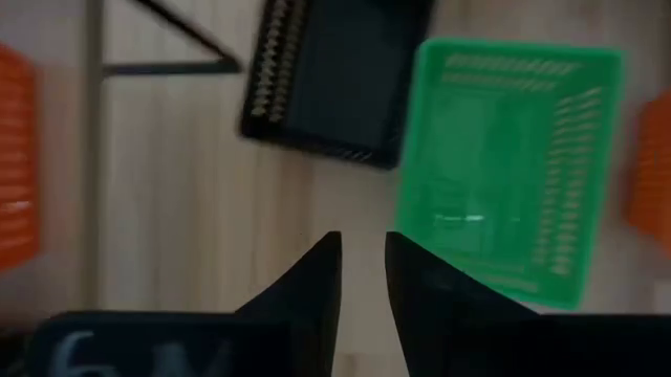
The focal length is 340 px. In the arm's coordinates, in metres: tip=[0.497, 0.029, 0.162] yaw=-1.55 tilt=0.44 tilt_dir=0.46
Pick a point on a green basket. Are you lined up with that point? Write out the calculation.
Green basket: pixel (514, 103)
Where the gripper would land: (393, 227)
Gap right in the image ≈ 0.090 m
Gap up in the image ≈ 0.092 m
Image right, in the arm's axes = (cos(yaw), sin(yaw)) = (cos(-1.55), sin(-1.55)) = (0.021, -1.000)
Image up, in the arm's axes = (-sin(yaw), cos(yaw)) = (1.000, 0.021)
Move = gap right * image right + gap up * image up = 0.090 * (0.021, -1.000) + 0.092 * (1.000, 0.021) = (0.094, -0.088) m
New position = tip + move = (0.497, 0.029) + (0.094, -0.088) = (0.591, -0.059) m
Length of the move = sqrt(0.094^2 + (-0.088)^2) = 0.129 m
Lined up (within 0.02 m)? 0.129 >= 0.02, so no
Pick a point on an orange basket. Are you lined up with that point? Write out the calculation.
Orange basket: pixel (19, 237)
Where the gripper would land: (393, 227)
Gap right in the image ≈ -0.326 m
Gap up in the image ≈ -0.009 m
Image right, in the arm's axes = (cos(yaw), sin(yaw)) = (cos(-1.55), sin(-1.55)) = (0.021, -1.000)
Image up, in the arm's axes = (-sin(yaw), cos(yaw)) = (1.000, 0.021)
Move = gap right * image right + gap up * image up = -0.326 * (0.021, -1.000) + (-0.009) * (1.000, 0.021) = (-0.016, 0.326) m
New position = tip + move = (0.497, 0.029) + (-0.016, 0.326) = (0.481, 0.355) m
Length of the move = sqrt((-0.016)^2 + 0.326^2) = 0.326 m
Lined up (within 0.02 m)? 0.326 >= 0.02, so no
